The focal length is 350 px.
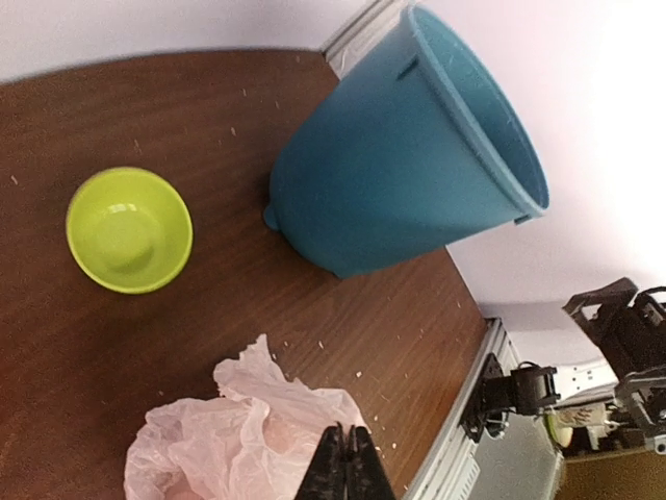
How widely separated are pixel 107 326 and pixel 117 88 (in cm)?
28.4

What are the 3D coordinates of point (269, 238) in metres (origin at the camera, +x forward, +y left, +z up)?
(0.416, 0.088, 0.027)

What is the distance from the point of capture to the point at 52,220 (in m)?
0.25

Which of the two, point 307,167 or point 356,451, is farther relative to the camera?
point 307,167

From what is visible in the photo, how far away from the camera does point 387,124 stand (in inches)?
10.14

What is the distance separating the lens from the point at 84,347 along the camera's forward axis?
0.24 meters

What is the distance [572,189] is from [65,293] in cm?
76.6

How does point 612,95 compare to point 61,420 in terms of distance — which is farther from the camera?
point 612,95

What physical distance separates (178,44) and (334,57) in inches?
15.14

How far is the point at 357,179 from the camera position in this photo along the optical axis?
0.986 feet

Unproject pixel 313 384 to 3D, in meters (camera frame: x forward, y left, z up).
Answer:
(0.386, 0.032, -0.143)

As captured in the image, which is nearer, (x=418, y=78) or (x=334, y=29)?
(x=418, y=78)

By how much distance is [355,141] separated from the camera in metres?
0.28

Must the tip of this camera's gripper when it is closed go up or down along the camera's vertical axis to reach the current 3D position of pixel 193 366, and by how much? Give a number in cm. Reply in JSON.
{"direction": "down", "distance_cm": 4.7}

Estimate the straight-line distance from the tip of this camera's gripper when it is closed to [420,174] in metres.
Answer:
0.22

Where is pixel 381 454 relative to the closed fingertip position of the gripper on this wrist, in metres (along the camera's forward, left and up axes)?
(0.318, -0.051, -0.201)

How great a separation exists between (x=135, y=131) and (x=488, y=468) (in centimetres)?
77.8

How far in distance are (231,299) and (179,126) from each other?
0.728 ft

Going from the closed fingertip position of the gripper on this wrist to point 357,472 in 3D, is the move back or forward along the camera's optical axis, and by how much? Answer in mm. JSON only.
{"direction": "back", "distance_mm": 24}

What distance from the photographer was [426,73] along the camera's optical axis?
0.22 meters

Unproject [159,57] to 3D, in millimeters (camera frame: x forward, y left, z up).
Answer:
(385, 252, 281)

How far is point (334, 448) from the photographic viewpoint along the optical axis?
3.05 inches

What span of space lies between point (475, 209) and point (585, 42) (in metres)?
0.49

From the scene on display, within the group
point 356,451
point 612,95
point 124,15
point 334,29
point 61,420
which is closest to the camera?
point 356,451

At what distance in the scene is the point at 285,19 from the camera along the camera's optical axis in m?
0.50

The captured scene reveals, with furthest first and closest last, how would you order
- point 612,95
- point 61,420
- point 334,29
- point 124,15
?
point 334,29
point 612,95
point 124,15
point 61,420

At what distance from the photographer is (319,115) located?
32.3 cm
